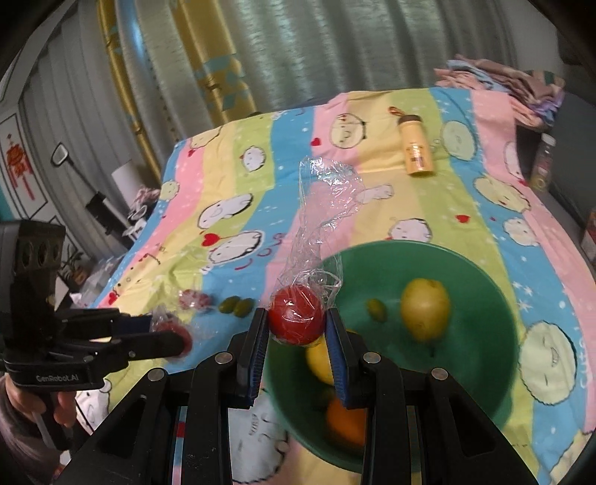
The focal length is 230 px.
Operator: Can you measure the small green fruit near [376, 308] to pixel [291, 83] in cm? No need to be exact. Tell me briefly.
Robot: About 92 cm.
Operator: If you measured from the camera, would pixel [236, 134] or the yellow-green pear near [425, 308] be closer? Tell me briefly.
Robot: Going with the yellow-green pear near [425, 308].
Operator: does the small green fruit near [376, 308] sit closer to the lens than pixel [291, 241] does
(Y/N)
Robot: Y
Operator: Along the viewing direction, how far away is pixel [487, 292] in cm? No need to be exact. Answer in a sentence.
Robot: I'd estimate 14 cm.
